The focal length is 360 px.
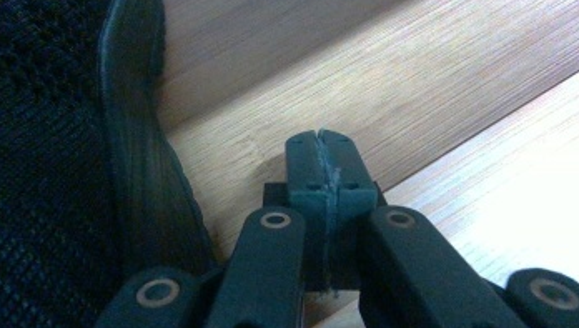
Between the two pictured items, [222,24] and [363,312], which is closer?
[363,312]

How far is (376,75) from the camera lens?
0.128m

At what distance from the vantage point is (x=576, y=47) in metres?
0.119

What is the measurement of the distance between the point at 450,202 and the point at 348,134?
3.7 centimetres

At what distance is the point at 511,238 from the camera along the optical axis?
0.103 metres

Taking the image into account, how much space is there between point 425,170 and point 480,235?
0.078 feet

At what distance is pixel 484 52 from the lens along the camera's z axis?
124 mm

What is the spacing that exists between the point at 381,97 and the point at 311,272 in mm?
68

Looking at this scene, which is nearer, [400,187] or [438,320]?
[438,320]

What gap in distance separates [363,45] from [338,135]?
52mm

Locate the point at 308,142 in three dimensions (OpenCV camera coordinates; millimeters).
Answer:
(5, -6, 97)

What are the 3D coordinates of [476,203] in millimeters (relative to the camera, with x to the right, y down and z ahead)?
(55, 12, 107)

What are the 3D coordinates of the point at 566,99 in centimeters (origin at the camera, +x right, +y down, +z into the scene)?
(8.8, -2.1, 11.4)

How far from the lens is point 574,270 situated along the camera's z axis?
97mm

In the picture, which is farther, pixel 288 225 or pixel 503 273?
pixel 503 273

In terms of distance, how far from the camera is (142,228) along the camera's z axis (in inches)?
3.21

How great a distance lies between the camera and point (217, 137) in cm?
12.9

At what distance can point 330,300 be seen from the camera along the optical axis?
0.091 meters

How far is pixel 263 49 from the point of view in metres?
0.142

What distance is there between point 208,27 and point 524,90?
0.121 m

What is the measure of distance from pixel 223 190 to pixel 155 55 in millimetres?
70

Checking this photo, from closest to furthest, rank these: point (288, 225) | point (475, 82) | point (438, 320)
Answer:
point (438, 320)
point (288, 225)
point (475, 82)

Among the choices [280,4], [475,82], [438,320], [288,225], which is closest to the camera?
[438,320]
